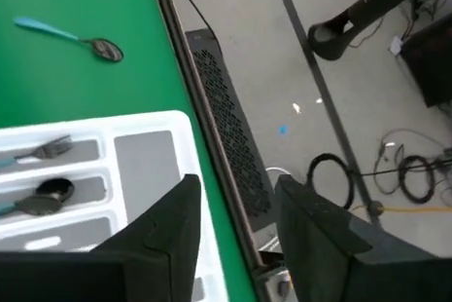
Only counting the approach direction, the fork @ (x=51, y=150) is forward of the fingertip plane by 315 millimeters.
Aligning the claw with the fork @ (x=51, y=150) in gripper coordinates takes 235 millimeters left and 125 millimeters down.
